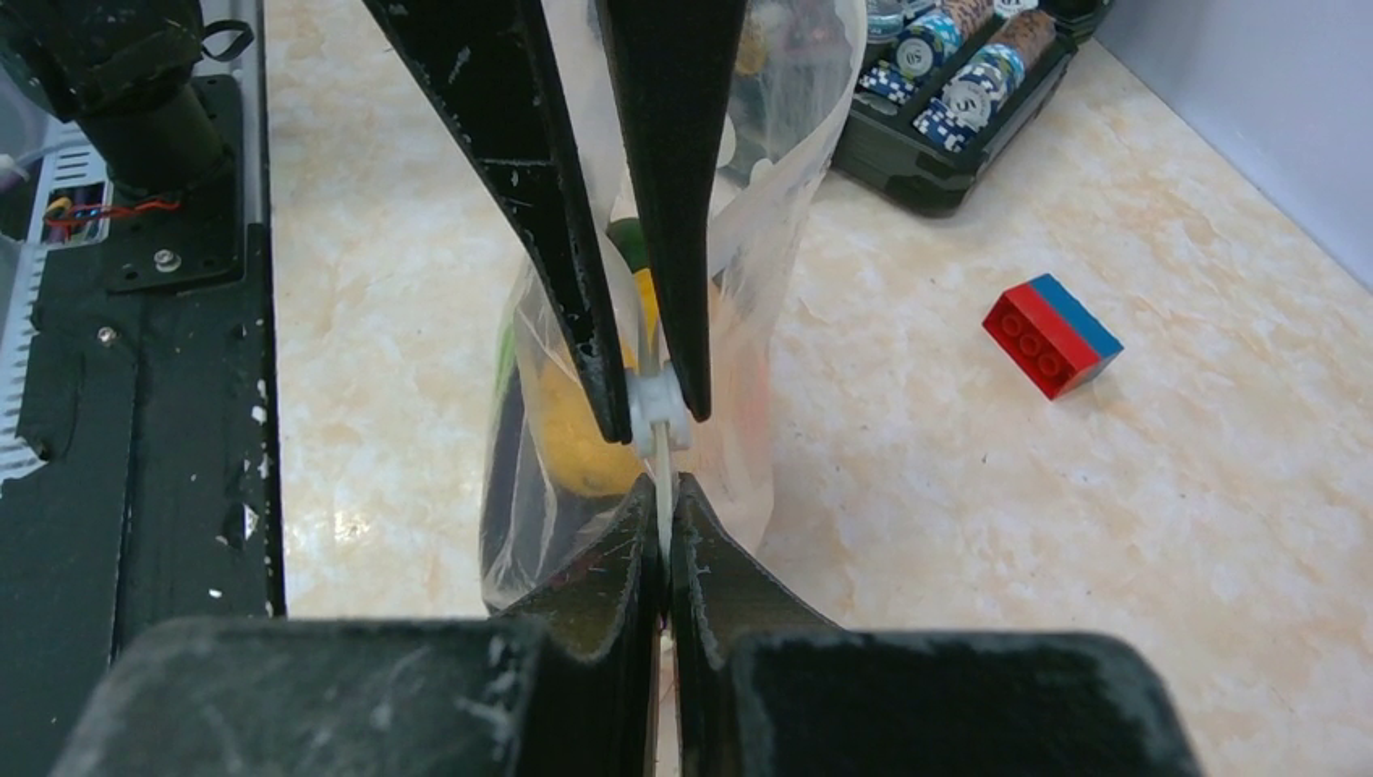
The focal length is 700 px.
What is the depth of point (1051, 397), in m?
0.411
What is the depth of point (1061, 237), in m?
0.490
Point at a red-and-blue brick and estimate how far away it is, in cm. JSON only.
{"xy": [1054, 337], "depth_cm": 39.8}
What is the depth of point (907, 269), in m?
0.462
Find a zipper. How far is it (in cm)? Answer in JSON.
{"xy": [654, 405], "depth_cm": 11.3}
